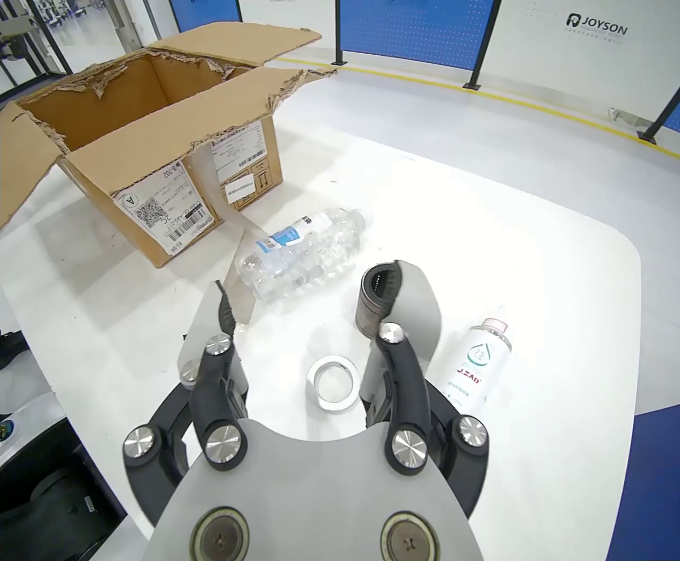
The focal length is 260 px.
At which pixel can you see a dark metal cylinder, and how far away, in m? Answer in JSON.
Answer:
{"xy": [371, 302], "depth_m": 0.223}

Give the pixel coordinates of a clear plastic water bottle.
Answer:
(304, 248)

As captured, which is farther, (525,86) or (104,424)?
(525,86)

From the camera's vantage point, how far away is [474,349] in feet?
0.723

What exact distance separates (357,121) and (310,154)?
1.676 meters

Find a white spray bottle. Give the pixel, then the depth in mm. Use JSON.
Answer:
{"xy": [476, 361], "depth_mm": 213}

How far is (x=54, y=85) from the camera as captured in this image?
35.7 cm

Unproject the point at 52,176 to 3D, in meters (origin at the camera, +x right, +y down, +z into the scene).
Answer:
(-0.538, -0.198, 0.488)

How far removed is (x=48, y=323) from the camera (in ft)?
0.996

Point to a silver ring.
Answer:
[332,383]

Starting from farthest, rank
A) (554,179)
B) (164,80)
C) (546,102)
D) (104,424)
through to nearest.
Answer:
(546,102) > (554,179) > (164,80) > (104,424)

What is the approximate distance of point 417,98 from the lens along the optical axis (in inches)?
81.42

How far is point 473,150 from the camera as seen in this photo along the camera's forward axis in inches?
62.83

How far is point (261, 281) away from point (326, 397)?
134 mm

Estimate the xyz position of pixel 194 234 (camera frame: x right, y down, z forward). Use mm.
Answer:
(-175, -55, 349)

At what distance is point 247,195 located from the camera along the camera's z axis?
382mm

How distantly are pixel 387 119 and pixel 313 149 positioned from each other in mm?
1731

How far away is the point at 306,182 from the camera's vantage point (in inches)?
16.80

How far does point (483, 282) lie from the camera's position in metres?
0.300

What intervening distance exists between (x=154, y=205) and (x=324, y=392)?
0.886 ft

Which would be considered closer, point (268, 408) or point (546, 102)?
point (268, 408)
